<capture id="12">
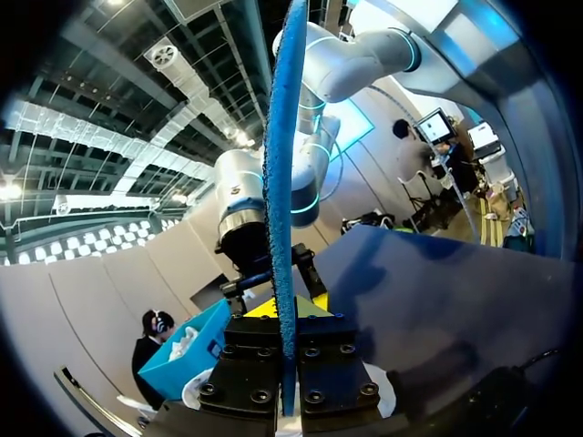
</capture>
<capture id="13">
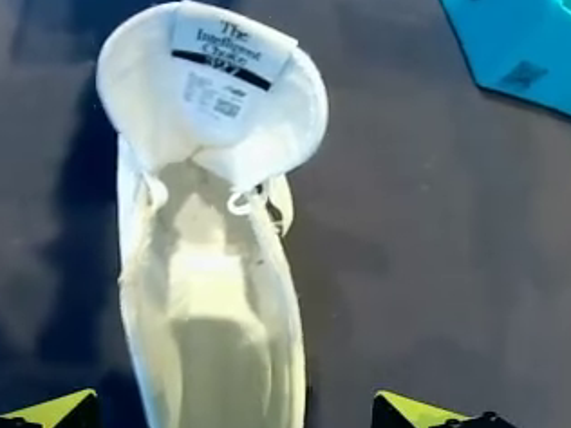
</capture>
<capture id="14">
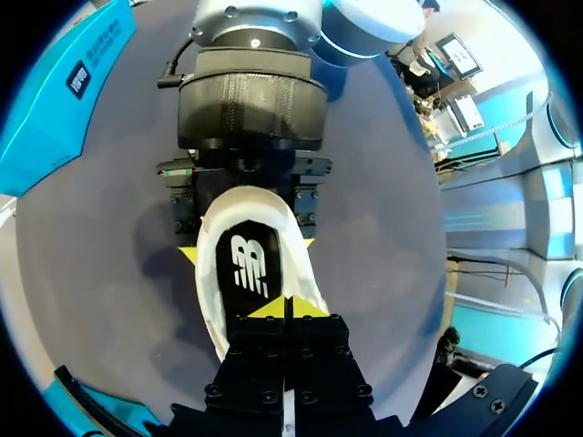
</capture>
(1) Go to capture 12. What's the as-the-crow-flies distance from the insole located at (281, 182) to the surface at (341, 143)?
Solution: Approx. 174.8 centimeters.
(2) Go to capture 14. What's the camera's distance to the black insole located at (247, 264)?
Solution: Approx. 16.8 centimeters.
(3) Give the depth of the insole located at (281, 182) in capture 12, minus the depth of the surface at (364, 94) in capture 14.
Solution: -21.8 centimeters.
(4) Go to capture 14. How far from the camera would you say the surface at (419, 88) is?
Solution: Approx. 140.3 centimeters.
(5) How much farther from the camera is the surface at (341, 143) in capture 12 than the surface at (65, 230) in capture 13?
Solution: 134.8 centimeters.
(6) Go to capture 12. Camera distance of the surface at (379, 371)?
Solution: Approx. 12.6 centimeters.
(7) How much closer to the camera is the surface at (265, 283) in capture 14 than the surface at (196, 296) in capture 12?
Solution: 110.7 centimeters.
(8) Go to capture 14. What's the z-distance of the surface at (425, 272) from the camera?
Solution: Approx. 28.9 centimeters.
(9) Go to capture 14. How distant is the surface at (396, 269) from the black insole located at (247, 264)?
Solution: Approx. 23.1 centimeters.
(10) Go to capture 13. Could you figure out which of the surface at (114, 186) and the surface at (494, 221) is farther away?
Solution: The surface at (494, 221).
